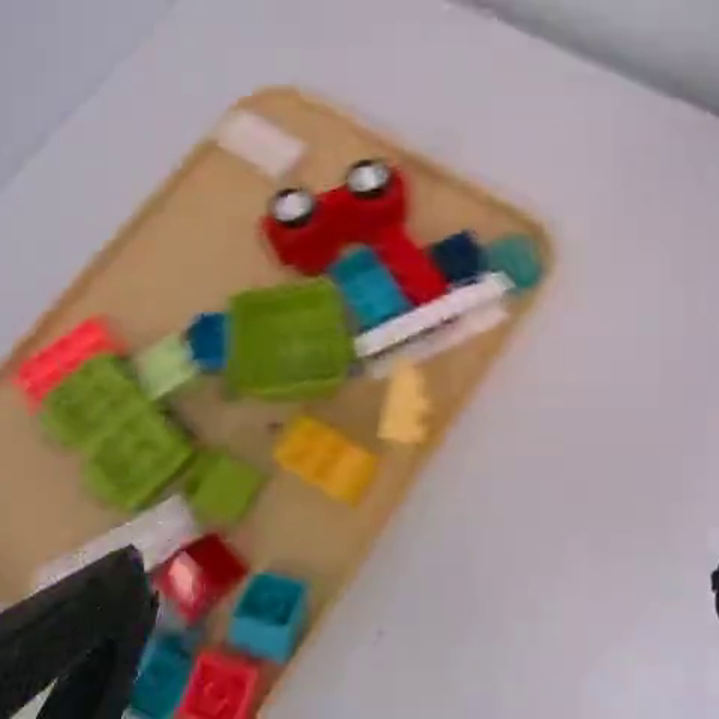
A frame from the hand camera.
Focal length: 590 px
left or right from the fingertips to the tan block tray near column 180, row 255 ... Left
remaining gripper advance to the tan block tray near column 180, row 255 ... 33.2 cm
